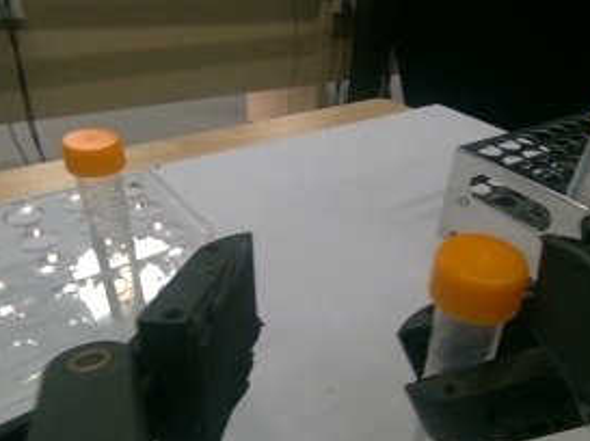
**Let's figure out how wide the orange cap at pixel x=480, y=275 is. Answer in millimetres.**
20 mm or so.

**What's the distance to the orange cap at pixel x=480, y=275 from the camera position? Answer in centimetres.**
Estimated at 10.2 cm.

